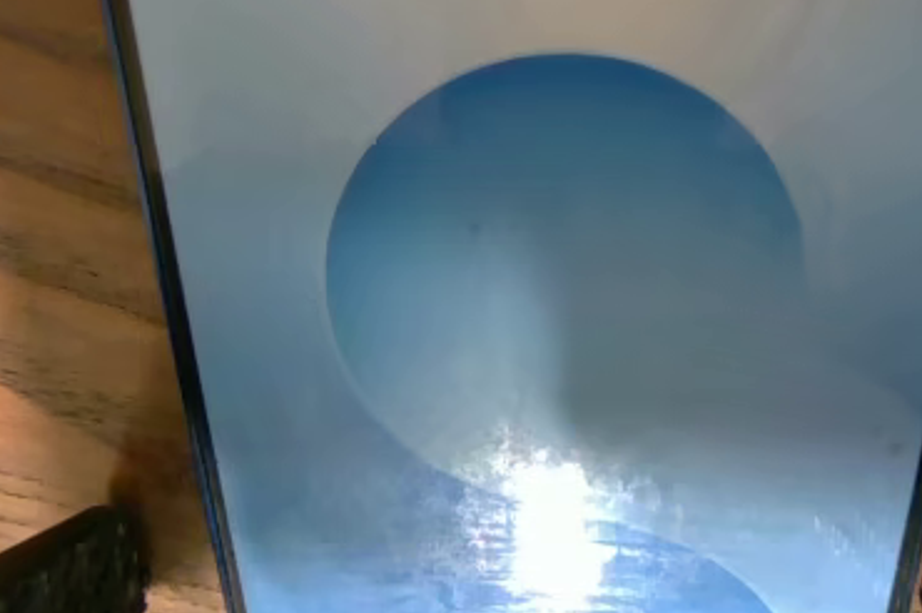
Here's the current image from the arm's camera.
The gap between the jaw tips and the phone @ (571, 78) is about 2.3 inches.
